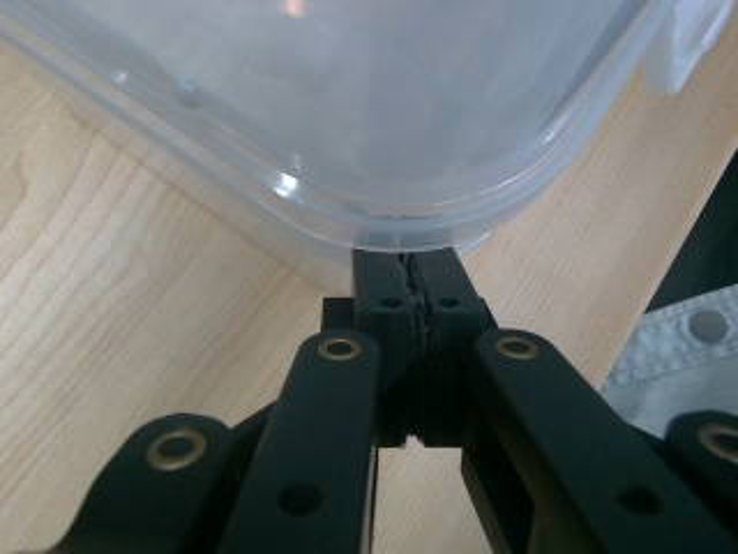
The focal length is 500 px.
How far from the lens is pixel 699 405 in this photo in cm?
23.2

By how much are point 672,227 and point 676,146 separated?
3.9 cm

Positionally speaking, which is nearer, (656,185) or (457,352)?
(457,352)

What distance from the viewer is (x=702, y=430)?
0.202ft

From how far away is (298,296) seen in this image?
20.9cm

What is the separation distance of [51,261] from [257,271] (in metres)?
0.083

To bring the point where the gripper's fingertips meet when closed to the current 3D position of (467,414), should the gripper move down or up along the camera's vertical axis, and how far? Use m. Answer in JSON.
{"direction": "down", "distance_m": 0.028}

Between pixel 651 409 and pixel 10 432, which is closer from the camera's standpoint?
pixel 10 432

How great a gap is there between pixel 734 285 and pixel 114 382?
0.896 ft

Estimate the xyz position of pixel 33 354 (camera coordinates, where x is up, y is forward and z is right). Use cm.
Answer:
(-3.1, 19.5, -13.4)

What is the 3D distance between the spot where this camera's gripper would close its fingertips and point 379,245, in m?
0.011

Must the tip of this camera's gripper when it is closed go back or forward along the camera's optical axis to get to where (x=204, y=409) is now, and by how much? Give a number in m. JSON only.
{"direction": "forward", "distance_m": 0.092}

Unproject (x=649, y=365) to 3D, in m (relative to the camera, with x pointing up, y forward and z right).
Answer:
(-0.044, 0.248, 0.138)

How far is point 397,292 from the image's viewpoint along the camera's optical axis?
0.094 meters

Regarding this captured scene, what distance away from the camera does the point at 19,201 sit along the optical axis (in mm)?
203

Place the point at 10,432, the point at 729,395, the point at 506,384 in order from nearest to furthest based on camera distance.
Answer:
the point at 506,384, the point at 10,432, the point at 729,395

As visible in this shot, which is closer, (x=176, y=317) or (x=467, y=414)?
(x=467, y=414)

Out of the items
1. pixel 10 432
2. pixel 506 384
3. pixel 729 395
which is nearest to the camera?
pixel 506 384

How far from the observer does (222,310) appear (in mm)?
205

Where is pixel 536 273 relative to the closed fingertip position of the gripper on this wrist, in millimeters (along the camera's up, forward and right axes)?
(-3, 114, 71)

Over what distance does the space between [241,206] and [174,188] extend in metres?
0.030

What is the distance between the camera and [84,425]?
7.63 inches

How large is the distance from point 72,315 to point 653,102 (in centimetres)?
27.6

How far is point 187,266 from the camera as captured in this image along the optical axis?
206mm

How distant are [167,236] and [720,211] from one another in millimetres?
258

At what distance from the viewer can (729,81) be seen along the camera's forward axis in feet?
0.802

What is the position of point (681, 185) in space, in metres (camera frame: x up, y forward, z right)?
(0.043, 0.235, 0.146)
